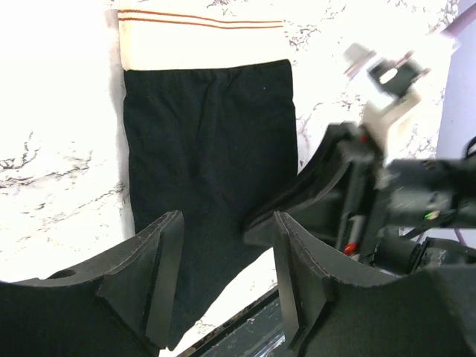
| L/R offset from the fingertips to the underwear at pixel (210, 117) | 16 millimeters to the left |
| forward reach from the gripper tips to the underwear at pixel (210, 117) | 100 millimeters |
